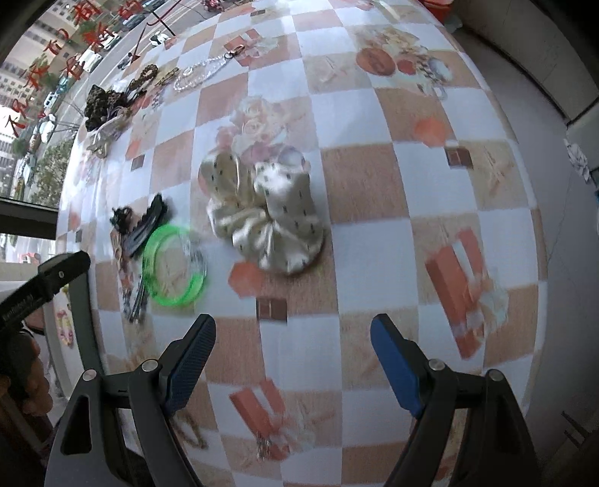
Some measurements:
Estimate the camera's range to pixel [221, 225]. Use centimetres. No need to be exact. Digits only.
=> 17
pixel [226, 271] further than 15 cm from cam
(yes/no)
=> yes
Please report the distance between the lens and pixel [378, 135]. Use centimetres. No need to be exact. Digits only.
=> 18
Estimate how far from the lens pixel [419, 79] is. Use centimetres. No need to be exact. Digits only.
=> 17
Please estimate how far pixel [364, 274] lies from pixel [314, 405]. Use centimetres. No need to be exact. Digits only.
=> 12
How much is the distance from pixel [372, 92] to pixel [221, 225]? Use centimetres. No need to be exact. Digits only.
=> 18
